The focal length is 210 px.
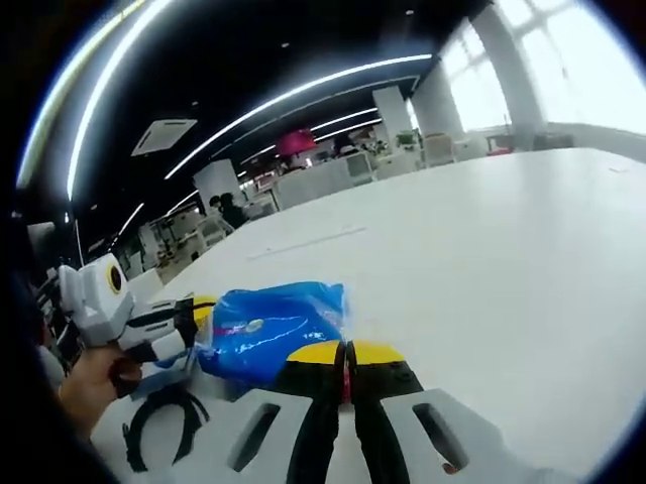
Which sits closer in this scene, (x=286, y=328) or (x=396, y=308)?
(x=286, y=328)

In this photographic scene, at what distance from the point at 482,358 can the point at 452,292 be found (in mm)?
78

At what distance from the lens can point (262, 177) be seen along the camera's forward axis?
3.663 m

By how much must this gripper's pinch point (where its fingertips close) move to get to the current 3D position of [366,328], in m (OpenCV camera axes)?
(0.009, 0.016, 0.051)

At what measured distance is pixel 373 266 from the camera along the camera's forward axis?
27.2 centimetres

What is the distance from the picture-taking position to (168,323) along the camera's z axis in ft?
0.446

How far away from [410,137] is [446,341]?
11.567 feet

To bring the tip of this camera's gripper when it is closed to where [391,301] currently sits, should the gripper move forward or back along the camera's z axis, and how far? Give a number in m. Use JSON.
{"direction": "forward", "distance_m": 0.072}

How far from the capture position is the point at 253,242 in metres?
0.634

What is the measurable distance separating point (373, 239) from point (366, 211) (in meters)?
0.186

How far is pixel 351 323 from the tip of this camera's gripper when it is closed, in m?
0.065

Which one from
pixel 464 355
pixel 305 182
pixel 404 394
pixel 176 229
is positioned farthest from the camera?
pixel 176 229

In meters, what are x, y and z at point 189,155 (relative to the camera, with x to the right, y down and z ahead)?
(-3.291, -1.942, 3.381)

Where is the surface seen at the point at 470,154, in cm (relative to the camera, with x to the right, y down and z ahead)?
(178.8, -130.0, 244.1)

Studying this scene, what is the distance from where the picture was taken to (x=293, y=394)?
0.061 metres

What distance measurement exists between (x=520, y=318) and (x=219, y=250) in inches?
34.45

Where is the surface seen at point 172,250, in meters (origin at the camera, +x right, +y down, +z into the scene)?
(-4.037, 0.087, 3.851)

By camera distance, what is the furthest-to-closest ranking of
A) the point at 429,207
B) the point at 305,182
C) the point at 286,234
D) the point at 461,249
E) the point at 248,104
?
the point at 248,104, the point at 305,182, the point at 286,234, the point at 429,207, the point at 461,249

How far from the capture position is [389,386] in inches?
2.63

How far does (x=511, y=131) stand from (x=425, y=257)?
3009mm

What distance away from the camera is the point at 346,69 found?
2869mm

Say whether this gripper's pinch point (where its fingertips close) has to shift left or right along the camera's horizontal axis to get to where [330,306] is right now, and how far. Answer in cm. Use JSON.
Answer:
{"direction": "left", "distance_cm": 2.0}

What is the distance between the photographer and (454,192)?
0.443m

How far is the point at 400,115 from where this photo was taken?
454.4 centimetres

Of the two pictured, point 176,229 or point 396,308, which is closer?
point 396,308

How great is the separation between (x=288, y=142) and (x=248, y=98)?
126.8 cm

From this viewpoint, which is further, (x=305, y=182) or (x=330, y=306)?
(x=305, y=182)
